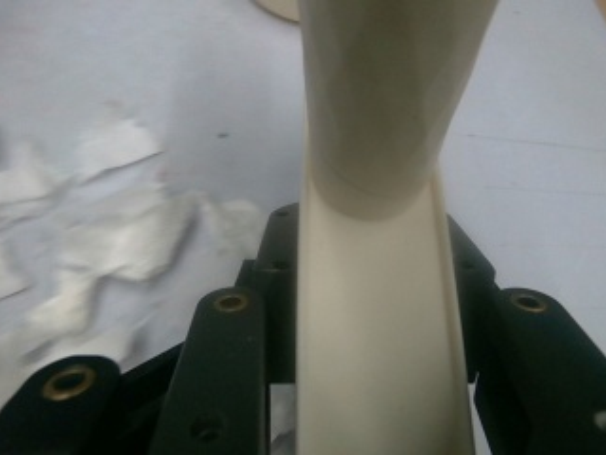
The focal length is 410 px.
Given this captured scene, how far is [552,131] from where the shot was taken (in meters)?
0.218

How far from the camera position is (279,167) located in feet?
0.547

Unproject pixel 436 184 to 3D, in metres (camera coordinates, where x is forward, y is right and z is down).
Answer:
(0.094, 0.031, -0.010)

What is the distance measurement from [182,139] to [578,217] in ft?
0.614

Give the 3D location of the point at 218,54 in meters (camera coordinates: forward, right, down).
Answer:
(0.186, -0.037, -0.078)

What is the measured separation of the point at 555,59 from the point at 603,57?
4.6 centimetres

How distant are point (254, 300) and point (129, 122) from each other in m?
0.114

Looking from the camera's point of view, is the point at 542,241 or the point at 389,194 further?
the point at 542,241

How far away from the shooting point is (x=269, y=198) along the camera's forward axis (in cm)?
16.0

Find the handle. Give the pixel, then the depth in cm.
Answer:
[377,285], 7.9 cm

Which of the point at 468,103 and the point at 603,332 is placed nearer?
the point at 603,332

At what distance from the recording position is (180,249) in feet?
0.468

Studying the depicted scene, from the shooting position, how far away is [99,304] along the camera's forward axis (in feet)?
0.415

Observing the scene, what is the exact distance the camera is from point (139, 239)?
0.455ft

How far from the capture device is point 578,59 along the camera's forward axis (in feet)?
0.834

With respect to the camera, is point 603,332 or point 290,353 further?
point 603,332

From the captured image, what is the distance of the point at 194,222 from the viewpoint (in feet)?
0.487
